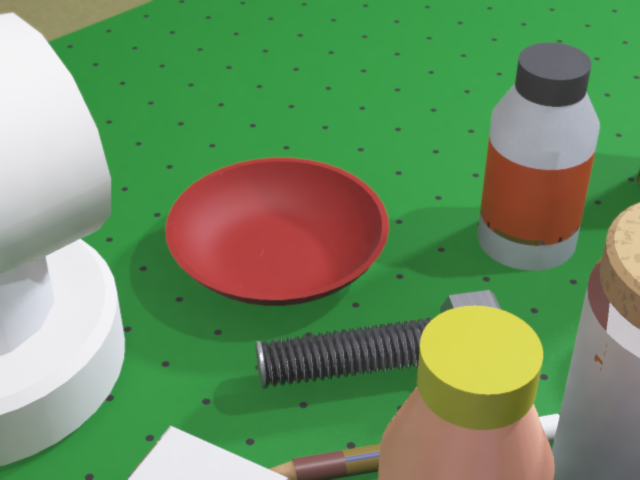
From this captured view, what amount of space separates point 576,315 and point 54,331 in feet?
0.726

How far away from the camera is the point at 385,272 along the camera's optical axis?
0.493 metres

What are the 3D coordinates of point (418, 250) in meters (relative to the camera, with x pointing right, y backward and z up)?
(0.046, -0.504, -0.005)

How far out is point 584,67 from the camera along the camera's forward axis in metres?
0.444

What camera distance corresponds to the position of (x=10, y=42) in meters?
0.370

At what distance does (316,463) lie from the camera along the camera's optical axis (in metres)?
0.398

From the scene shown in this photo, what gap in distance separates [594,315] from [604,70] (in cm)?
34.7

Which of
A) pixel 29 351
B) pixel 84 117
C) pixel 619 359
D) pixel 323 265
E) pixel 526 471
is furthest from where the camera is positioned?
pixel 323 265

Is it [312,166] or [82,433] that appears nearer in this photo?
[82,433]

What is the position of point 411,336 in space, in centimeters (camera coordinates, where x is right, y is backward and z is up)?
(3.6, -43.0, -3.8)

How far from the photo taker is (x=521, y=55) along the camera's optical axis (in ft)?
1.482

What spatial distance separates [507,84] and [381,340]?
242 mm

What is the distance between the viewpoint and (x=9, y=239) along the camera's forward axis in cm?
36.8

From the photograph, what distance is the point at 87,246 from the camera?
45.7cm

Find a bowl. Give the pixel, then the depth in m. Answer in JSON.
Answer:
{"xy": [277, 230], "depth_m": 0.509}

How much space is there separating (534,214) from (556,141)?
38mm

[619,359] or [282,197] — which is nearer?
[619,359]

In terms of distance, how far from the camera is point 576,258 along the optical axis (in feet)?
1.640
